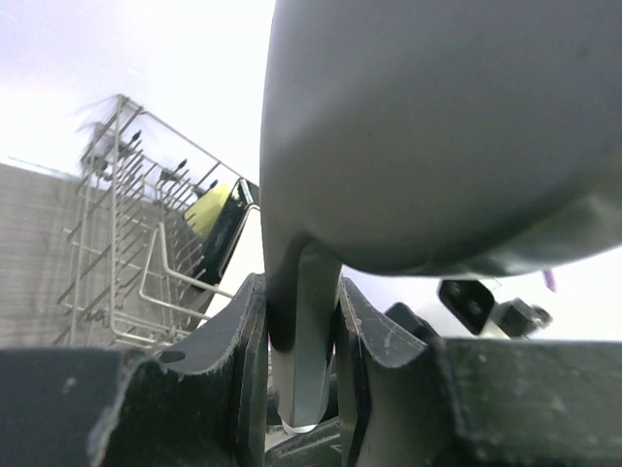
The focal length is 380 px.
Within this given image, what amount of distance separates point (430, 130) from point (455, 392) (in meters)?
0.05

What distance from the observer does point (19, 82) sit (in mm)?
546

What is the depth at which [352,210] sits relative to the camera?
0.09m

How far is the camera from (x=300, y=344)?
4.93 inches

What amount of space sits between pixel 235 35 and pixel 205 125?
0.19m

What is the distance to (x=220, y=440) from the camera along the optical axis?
0.06 metres

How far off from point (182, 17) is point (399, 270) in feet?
2.12

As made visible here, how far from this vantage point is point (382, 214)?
0.264 feet

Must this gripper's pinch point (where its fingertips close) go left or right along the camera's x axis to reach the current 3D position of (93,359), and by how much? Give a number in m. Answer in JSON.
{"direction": "left", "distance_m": 0.016}

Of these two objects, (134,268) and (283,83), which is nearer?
(283,83)

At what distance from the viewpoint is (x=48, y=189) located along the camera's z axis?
0.60 meters

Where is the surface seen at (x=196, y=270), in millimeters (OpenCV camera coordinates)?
(-195, 60, 645)

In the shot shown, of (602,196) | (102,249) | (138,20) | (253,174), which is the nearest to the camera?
(602,196)

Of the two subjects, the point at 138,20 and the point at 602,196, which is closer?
the point at 602,196

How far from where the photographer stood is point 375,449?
0.217ft

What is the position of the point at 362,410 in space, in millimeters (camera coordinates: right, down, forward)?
(9, 31, 68)

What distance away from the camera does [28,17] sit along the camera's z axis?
49.4cm

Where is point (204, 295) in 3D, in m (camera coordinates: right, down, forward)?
(-0.173, 0.096, 0.613)

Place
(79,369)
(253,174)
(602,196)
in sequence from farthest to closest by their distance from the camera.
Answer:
(253,174) > (602,196) > (79,369)

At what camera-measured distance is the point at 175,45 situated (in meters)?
0.61

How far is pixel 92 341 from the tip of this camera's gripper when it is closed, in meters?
0.46

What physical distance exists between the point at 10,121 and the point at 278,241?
0.68 meters

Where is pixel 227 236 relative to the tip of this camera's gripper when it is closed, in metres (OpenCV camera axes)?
(-0.135, -0.016, 0.478)

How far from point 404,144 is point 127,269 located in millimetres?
640

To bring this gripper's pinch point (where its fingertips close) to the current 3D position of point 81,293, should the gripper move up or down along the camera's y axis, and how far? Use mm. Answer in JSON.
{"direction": "down", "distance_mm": 62}

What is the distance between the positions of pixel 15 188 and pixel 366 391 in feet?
2.21

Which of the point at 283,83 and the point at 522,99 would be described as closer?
the point at 522,99
